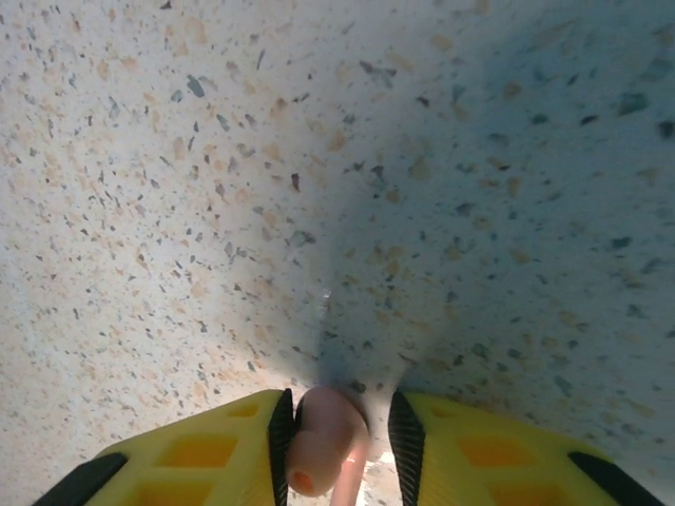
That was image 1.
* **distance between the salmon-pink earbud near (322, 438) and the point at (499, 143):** 6.5 cm.
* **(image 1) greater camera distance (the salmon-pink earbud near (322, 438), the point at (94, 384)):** The point at (94, 384).
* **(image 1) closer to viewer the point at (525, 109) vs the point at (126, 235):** The point at (525, 109).
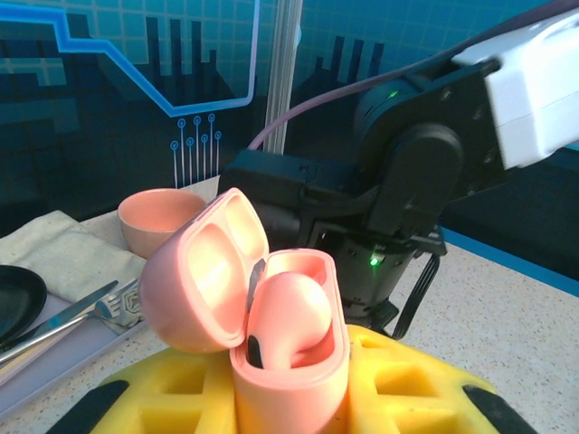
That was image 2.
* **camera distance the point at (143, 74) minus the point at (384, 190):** 39.3 cm.
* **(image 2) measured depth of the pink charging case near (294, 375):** 5.4 cm.
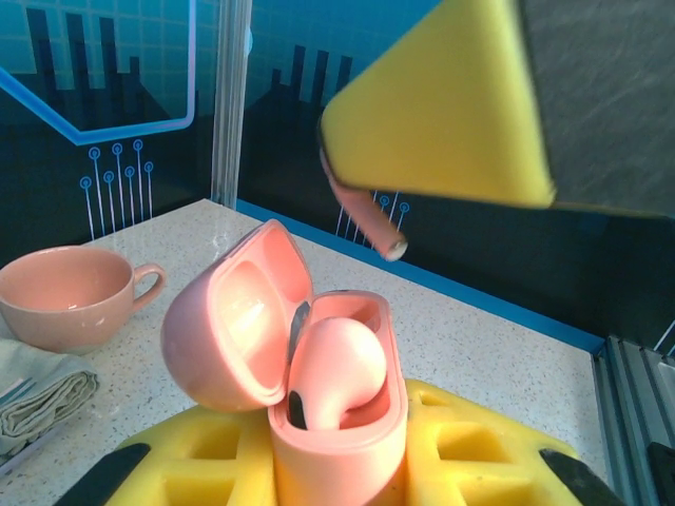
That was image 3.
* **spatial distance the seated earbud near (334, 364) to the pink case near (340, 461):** 1.2 cm.
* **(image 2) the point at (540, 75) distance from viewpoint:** 14.8 cm.
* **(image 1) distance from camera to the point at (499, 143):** 6.4 cm.
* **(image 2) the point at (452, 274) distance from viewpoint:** 55.4 cm.
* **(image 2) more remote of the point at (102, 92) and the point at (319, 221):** The point at (102, 92).
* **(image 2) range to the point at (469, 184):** 17.1 cm.
